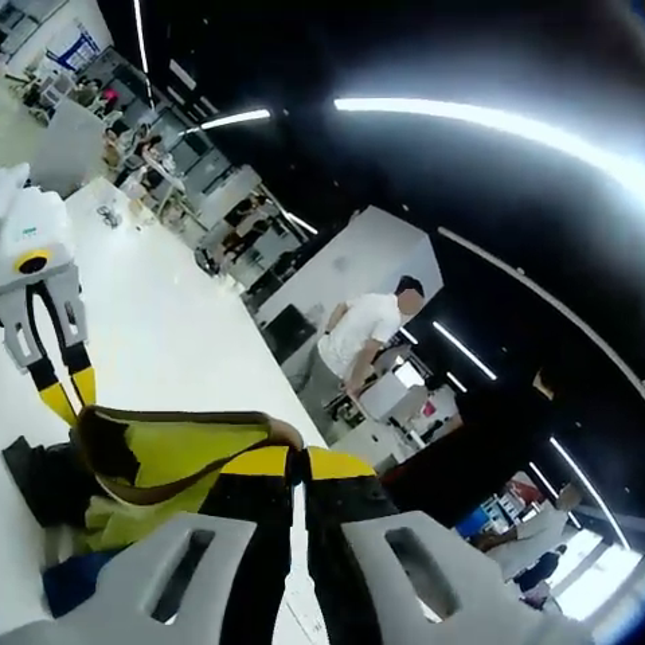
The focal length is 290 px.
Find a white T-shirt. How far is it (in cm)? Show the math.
Position in the image: (372, 316)
Edge pixels: (324, 360), (396, 296)
Size in the image = √((396 − 324)² + (360 − 296)²) = 96 px
Actual size ≈ 73.0 cm
Depth = focal length × actual size ÷ size in the image = 290 × 73.0 ÷ 96 = 220.5 cm
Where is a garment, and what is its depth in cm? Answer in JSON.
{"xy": [468, 464], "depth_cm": 94.0}
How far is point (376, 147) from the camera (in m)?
2.42
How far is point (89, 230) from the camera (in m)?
0.71
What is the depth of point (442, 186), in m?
2.15
